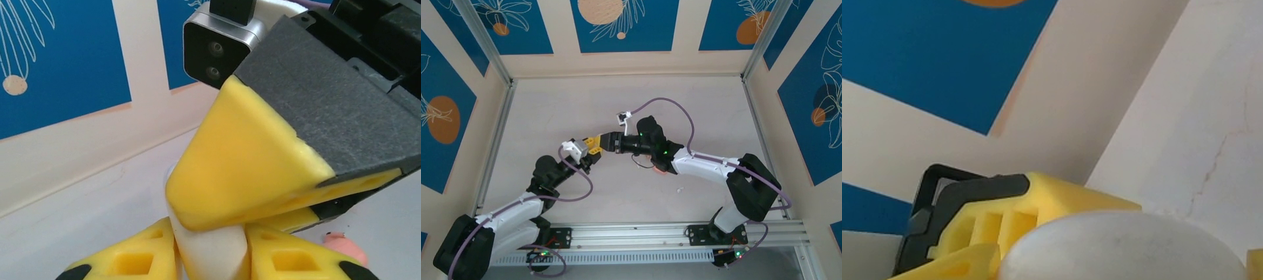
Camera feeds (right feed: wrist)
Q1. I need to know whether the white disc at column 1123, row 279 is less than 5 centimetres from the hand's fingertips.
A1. yes

